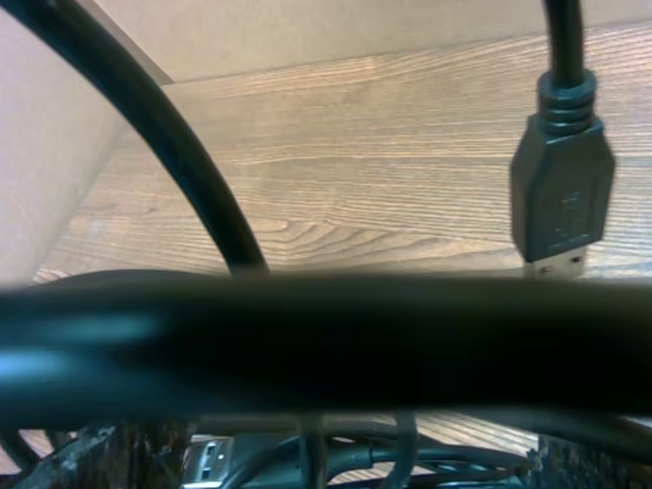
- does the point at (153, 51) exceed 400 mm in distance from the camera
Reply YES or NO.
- YES.
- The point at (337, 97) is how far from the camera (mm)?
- 602 mm.
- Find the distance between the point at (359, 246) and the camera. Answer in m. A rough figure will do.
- 0.47 m.
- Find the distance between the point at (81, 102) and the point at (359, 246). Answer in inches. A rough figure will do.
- 24 in.
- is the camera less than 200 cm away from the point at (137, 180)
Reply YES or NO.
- YES.
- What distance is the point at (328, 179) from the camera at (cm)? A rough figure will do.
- 54 cm.
